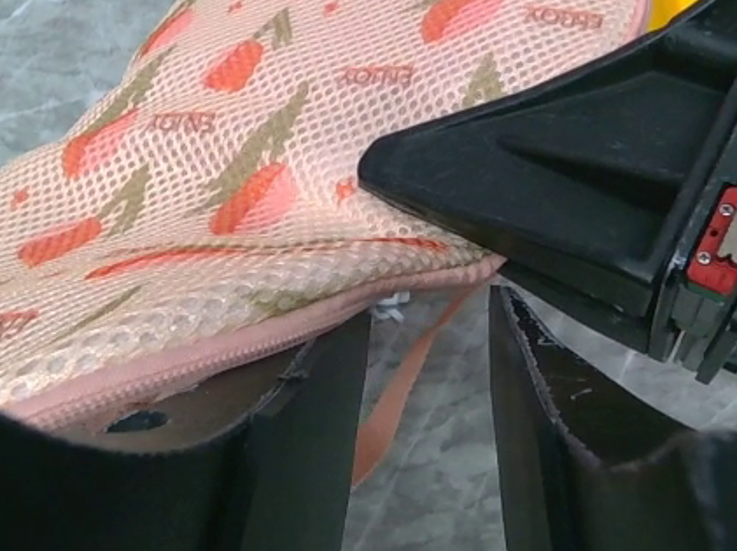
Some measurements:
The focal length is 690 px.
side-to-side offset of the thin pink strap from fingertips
2.4 cm left or so.

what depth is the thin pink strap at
Around 26.1 cm.

